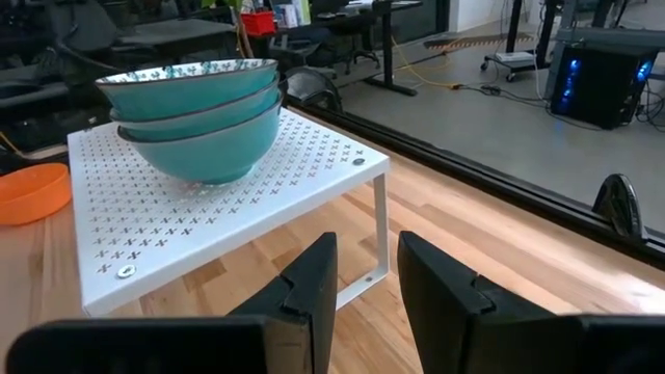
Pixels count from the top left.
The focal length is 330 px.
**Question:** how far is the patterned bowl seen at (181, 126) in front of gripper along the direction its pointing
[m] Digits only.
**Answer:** 0.11

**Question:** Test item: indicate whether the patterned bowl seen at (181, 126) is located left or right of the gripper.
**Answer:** left

